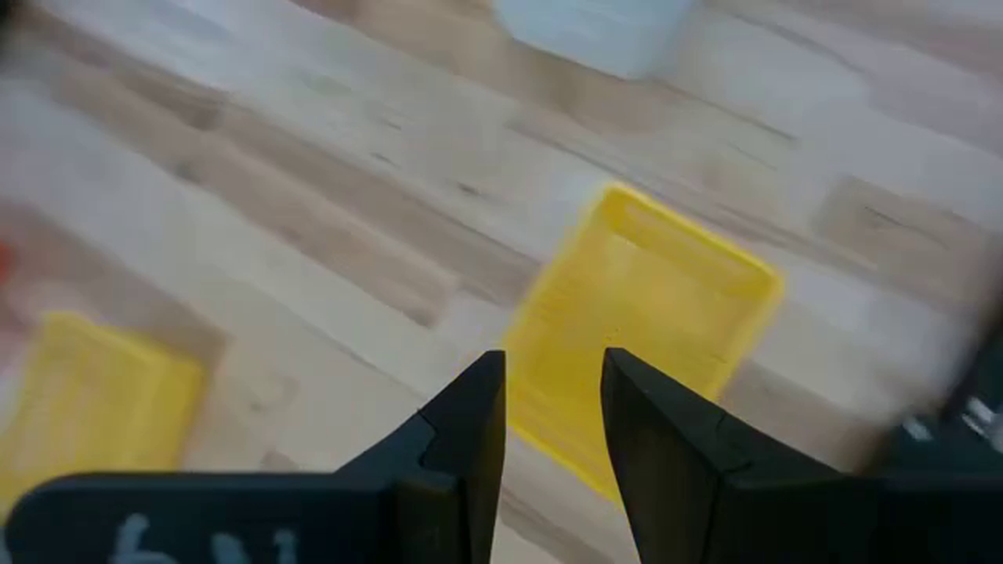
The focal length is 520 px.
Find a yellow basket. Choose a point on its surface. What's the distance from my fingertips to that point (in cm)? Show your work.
Where the fingertips would meet: pixel (556, 375), depth ≈ 10.9 cm
Yellow basket: pixel (649, 289), depth ≈ 33.8 cm
Ahead = object depth − fingertip depth = 33.8 − 10.9 = 22.9 cm
Right of the fingertips ≈ 8.4 cm
Down from the fingertips ≈ -1.8 cm
Total distance = √(ahead² + right² + down²) = √(22.9² + 8.4² + (-1.8)²) = 24.5 cm
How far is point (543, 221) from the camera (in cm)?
36.1
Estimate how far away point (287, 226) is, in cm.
40.9
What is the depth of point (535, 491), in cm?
34.4
